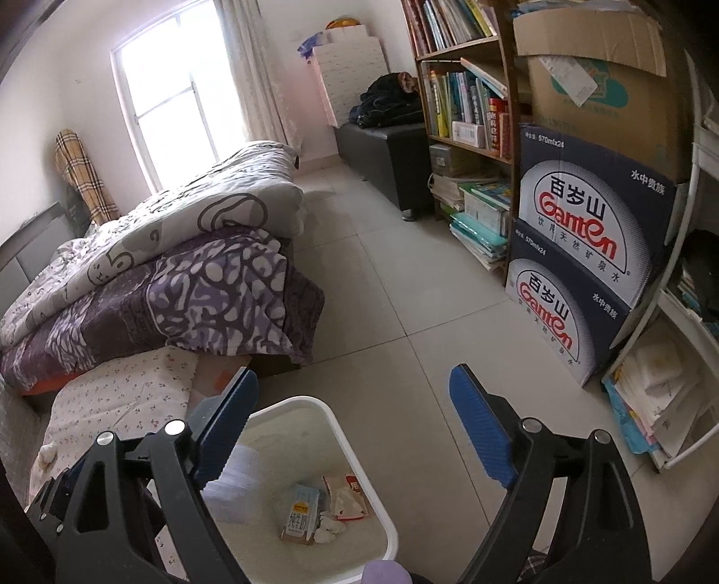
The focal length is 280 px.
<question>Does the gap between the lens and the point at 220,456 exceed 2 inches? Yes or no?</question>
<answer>yes</answer>
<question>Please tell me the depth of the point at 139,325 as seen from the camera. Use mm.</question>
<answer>430 millimeters</answer>
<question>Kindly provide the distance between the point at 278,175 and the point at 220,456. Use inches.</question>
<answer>31.7 inches</answer>
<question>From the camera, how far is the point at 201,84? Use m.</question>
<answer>1.565 meters</answer>
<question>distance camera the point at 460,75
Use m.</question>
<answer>0.579 meters</answer>
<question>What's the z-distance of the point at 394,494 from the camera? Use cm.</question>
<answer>40.5 centimeters</answer>
